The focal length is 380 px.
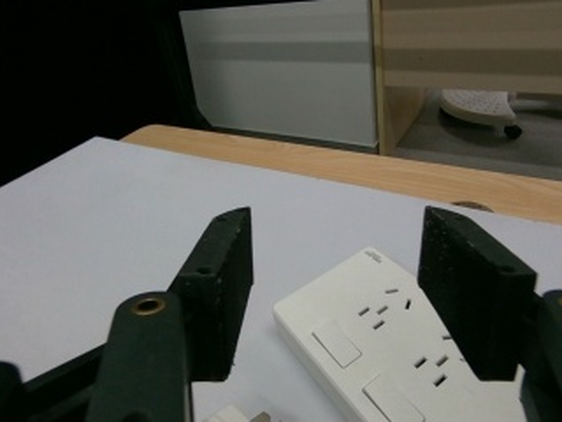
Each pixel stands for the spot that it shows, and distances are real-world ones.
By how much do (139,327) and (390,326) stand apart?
182 millimetres

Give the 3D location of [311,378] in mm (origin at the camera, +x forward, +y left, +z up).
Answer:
(224, -18, -99)

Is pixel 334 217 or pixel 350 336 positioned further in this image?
pixel 334 217

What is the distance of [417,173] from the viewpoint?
1.366ft

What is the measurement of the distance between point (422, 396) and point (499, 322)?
130 millimetres

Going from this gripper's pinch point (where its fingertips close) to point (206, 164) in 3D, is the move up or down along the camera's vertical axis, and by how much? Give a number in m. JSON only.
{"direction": "up", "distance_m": 0.063}

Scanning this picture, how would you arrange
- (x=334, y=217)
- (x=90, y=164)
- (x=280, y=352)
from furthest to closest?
(x=90, y=164) → (x=334, y=217) → (x=280, y=352)

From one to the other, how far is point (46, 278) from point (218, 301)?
0.340m

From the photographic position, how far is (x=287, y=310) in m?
0.239

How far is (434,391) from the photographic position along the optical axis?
181 millimetres

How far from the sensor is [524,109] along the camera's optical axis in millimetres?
1774

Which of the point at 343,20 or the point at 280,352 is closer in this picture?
the point at 280,352

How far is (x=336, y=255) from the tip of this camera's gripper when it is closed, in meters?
0.199

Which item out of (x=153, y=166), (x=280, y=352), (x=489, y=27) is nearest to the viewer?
(x=280, y=352)

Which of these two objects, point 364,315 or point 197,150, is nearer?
point 364,315

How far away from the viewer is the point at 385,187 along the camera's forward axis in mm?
406

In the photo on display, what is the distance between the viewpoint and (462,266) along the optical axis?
0.084 m

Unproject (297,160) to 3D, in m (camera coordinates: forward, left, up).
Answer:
(0.486, -0.022, 0.064)

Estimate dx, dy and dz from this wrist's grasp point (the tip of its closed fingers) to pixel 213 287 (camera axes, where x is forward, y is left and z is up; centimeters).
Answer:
(-3.9, 2.8, -0.8)

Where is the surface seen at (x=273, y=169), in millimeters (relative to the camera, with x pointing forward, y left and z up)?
(476, 9, 51)

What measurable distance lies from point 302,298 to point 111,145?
45.5 cm

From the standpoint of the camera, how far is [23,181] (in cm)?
52.7

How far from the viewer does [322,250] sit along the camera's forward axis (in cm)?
31.4

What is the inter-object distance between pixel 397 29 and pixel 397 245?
126.0 cm

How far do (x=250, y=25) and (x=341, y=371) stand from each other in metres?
1.596

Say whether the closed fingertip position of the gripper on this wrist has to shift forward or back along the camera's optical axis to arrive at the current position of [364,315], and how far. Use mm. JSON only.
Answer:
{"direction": "forward", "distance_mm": 113}

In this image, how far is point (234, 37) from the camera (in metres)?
1.620
